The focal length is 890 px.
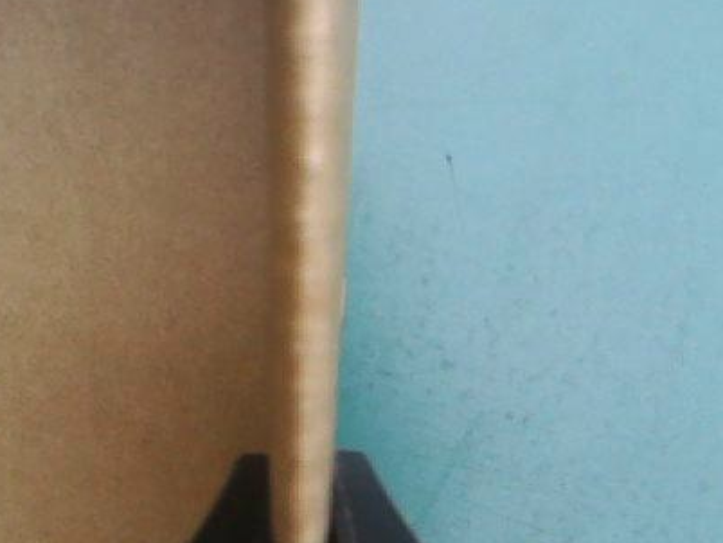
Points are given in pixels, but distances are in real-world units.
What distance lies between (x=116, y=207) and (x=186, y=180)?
0.046 feet

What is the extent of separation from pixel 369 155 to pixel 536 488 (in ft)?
0.410

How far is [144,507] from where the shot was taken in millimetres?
169

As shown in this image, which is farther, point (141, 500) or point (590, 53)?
point (590, 53)

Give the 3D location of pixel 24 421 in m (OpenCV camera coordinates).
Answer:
(-0.065, 0.029, 0.167)

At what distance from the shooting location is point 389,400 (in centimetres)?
30.1

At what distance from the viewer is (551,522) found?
11.77 inches

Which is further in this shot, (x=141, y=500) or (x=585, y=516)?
(x=585, y=516)

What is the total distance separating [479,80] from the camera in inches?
12.27

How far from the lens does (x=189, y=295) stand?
162mm

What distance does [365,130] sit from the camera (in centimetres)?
30.9

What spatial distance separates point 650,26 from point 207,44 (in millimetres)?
208

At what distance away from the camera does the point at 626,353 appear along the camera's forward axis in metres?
0.305

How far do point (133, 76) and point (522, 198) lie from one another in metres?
0.180

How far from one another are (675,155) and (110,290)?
218 mm

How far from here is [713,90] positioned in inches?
12.39

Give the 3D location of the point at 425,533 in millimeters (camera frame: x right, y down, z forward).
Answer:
(21, 87, 297)

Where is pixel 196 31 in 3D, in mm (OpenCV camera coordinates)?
(-29, -42, 155)

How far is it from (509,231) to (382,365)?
63mm

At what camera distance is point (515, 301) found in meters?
0.306

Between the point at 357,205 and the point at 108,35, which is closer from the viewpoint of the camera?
the point at 108,35
